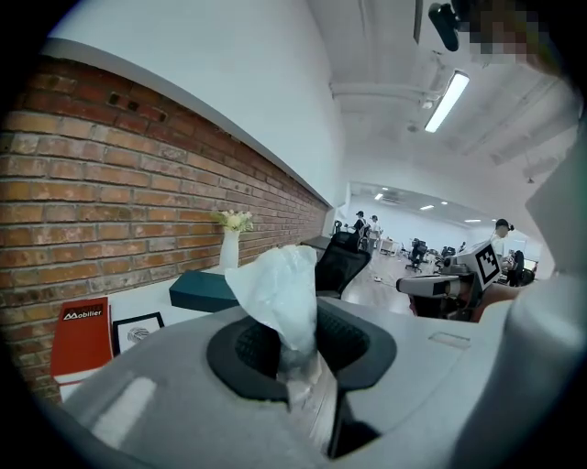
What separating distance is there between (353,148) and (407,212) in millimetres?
3714

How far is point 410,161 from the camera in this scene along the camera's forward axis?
224.4 cm

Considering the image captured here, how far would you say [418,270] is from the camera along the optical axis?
3.805 metres

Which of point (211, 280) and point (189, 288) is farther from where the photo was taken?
point (211, 280)

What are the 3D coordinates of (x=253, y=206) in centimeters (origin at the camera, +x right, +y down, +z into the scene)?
(-27.2, -17.1, 88.7)

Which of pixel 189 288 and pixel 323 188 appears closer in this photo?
pixel 189 288

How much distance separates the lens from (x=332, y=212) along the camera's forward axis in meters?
3.022

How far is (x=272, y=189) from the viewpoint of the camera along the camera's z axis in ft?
3.402

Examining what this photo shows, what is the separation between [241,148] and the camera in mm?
669

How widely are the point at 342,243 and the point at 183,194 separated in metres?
1.280

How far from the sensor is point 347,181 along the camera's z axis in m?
2.821

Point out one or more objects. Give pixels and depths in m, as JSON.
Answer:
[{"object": "box", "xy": [204, 290], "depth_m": 0.391}]

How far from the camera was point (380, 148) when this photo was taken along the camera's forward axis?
97.32 inches

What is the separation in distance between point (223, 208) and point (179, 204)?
23.3cm

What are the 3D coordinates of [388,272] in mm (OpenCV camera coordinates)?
(2647, 1142, 3407)

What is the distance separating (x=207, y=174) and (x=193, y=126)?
0.216 meters

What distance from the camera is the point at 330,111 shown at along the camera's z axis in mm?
1424

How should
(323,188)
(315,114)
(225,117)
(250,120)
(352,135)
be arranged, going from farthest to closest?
(352,135) → (323,188) → (315,114) → (250,120) → (225,117)
